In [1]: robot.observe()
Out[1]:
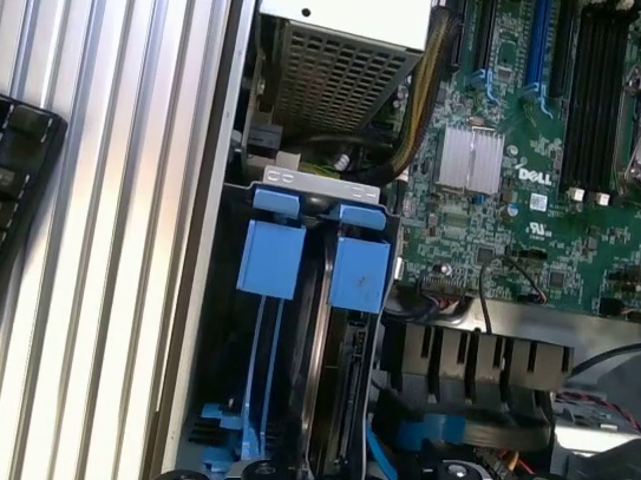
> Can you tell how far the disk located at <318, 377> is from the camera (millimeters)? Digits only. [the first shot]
174
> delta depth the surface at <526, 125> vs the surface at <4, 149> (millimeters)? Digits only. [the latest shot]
62
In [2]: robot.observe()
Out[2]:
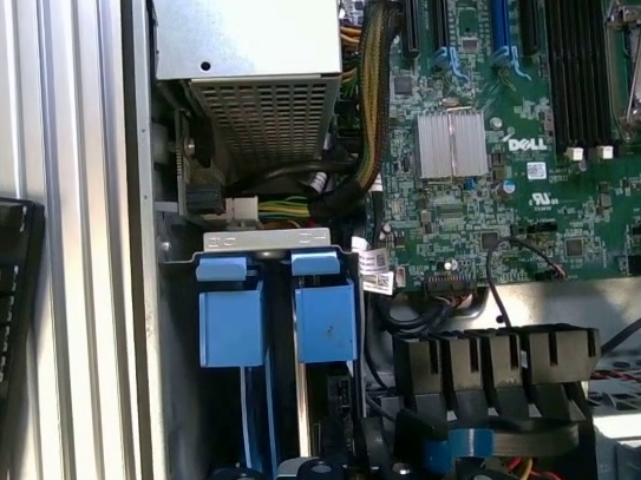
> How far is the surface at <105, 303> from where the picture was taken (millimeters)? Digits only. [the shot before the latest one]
310
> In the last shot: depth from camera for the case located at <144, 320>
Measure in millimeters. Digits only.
144
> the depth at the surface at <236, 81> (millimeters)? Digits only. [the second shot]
157
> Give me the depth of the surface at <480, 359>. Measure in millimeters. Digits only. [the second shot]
226
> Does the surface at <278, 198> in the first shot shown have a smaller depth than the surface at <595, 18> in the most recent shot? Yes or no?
Yes.
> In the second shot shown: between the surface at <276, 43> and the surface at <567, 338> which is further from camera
surface at <567, 338>
